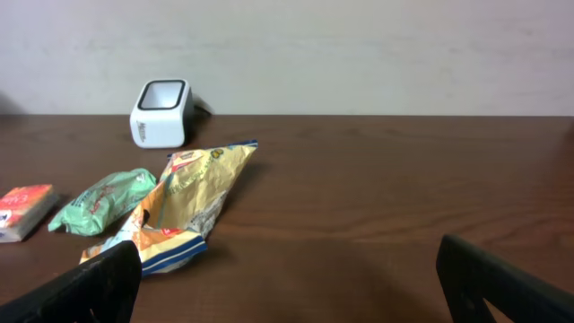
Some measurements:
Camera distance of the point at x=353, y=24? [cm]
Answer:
52.0 cm
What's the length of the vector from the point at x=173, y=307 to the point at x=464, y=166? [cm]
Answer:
41.9 cm
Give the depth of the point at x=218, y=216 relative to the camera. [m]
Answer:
0.351 m
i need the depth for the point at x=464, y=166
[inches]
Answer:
16.8 in
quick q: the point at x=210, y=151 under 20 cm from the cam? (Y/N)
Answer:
N
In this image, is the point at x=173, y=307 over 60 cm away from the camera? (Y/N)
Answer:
N
